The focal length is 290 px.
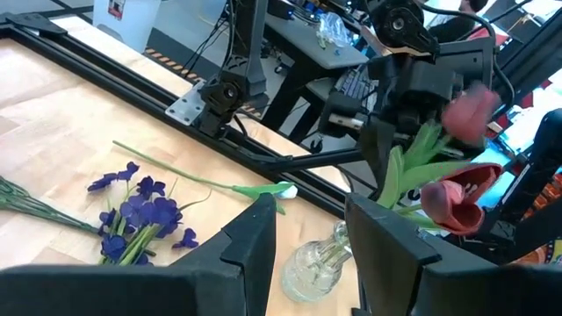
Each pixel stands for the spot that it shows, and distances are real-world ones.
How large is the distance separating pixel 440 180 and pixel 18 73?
1.944 ft

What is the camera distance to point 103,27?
2030mm

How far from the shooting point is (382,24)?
0.347m

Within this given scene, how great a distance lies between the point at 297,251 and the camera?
40.7cm

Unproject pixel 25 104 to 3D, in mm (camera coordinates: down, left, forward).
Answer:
(-82, 373, 407)

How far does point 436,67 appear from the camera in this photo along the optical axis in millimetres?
301

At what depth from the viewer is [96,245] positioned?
323mm

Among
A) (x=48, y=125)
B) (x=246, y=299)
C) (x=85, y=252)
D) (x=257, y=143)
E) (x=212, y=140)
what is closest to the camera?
(x=246, y=299)

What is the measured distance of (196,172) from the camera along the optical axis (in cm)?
48.2

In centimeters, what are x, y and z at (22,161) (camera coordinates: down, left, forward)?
(0.0, 32.3, 34.8)

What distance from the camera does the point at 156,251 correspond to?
0.354 metres

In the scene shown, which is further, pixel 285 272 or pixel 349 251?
pixel 285 272

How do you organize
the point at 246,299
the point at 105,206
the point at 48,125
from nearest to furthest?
the point at 246,299, the point at 105,206, the point at 48,125

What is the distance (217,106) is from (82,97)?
222mm

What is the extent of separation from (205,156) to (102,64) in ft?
0.884

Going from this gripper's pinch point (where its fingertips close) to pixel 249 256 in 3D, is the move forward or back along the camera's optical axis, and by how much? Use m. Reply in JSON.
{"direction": "back", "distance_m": 0.046}

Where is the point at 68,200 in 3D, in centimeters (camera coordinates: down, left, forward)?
(4.8, 26.1, 34.2)

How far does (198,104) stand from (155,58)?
6.590 ft

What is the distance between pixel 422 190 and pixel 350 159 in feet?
1.115

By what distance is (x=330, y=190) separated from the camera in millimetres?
623

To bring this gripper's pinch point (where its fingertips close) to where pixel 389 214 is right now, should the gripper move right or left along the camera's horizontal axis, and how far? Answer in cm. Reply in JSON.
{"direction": "right", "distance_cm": 2.2}

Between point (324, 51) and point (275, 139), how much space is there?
1.557ft

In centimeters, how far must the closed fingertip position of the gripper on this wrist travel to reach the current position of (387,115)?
24.9

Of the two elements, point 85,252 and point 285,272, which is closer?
point 85,252

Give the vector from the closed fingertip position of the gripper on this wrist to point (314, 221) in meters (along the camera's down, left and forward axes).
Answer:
(0.098, -0.050, 0.440)

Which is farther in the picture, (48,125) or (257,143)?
(257,143)

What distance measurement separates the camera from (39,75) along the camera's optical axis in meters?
0.458
